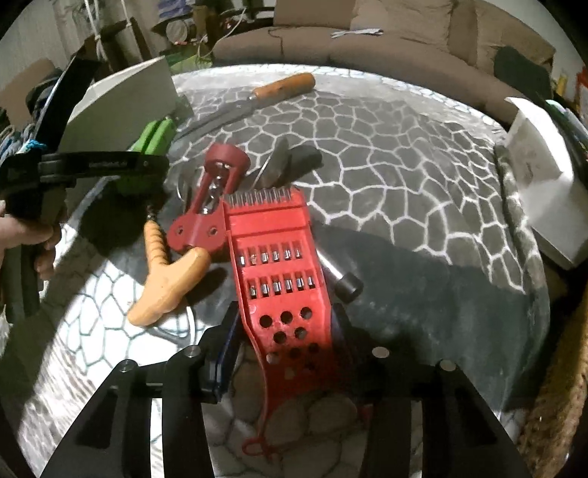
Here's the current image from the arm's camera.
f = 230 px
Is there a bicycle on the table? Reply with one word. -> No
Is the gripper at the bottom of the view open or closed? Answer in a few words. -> It's open.
When you look at this picture and think about how far things are from the camera, which would you say is nearer, the spot at pixel (440, 103) or the spot at pixel (290, 261)? -> the spot at pixel (290, 261)
depth from camera for the spot at pixel (235, 55) -> 83.0cm
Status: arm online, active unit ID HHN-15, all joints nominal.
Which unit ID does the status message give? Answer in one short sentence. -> The active unit ID is HHN-15.
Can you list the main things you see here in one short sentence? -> I see a red grater, a red corkscrew, some tools with wooden or tan handles, a patterned tablecloth, a brown couch and black gripper parts.
What is the depth value of the red grater seen at (279, 267)? -> 12.5cm
